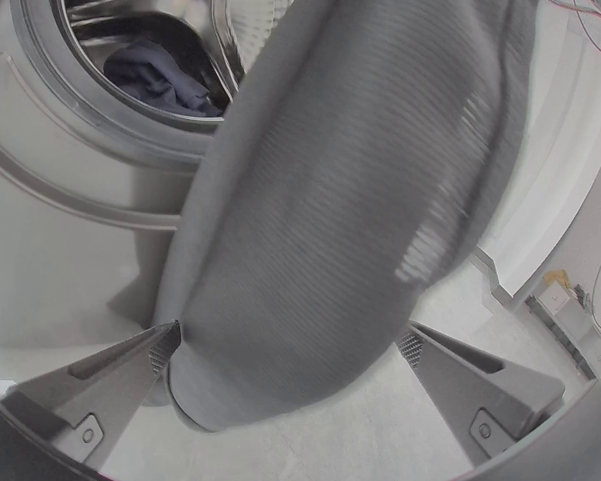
Can you tell how far the surface at (162, 57) is from the camera? Give it in centimeters. A rough figure will do. ~19cm
Which is farther away in this picture, the surface at (94, 302) or the surface at (228, 38)? the surface at (228, 38)
What's the distance to the surface at (178, 36) from the camera position? Give it in centimeters. A rough figure will do. ~25cm
How far from the camera would you say the surface at (94, 302) is? Give it in centimeters. A rough figure will do. ~20cm
distance camera the surface at (154, 68)
Give it in centimeters. A rough figure will do. ~18cm
Guess how far the surface at (94, 312) is from the lens. Give it in centimeters. A rough figure will do. ~21cm
I'd like to know the distance between the surface at (228, 38) and the surface at (94, 302). Give it in centimeters. A rough figure will do. ~47cm
